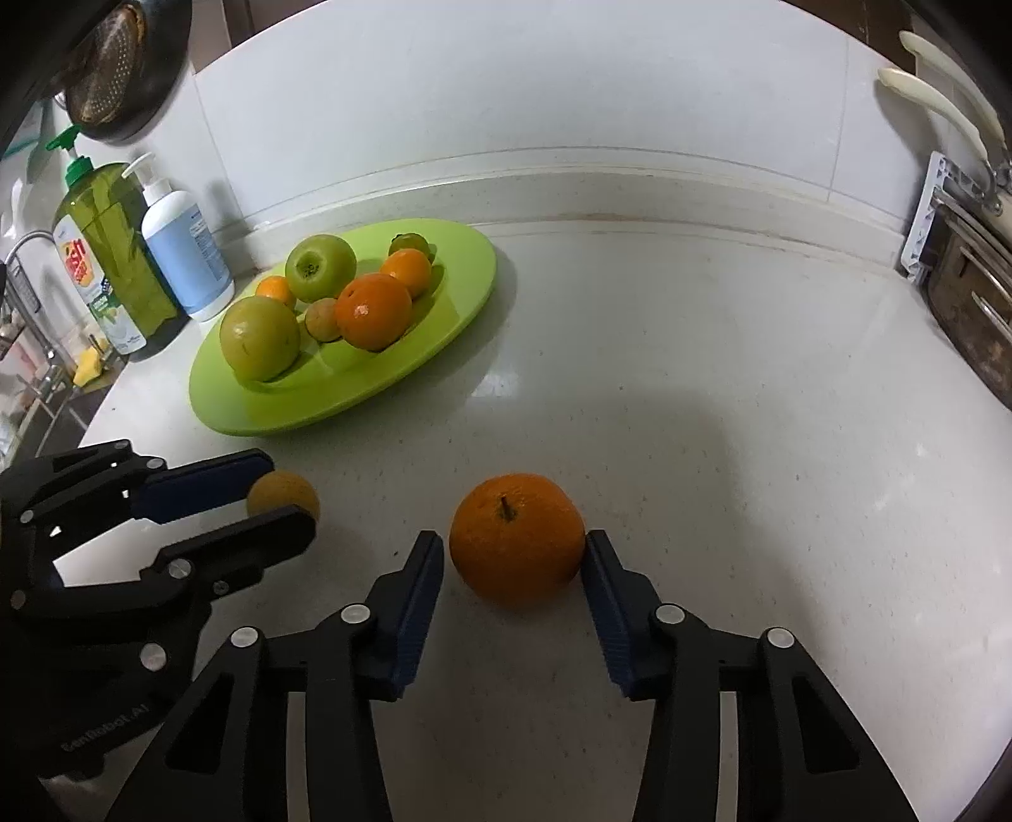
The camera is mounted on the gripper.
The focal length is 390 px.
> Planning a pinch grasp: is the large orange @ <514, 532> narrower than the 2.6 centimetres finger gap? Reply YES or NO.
NO
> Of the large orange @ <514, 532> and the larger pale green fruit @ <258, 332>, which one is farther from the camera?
The larger pale green fruit
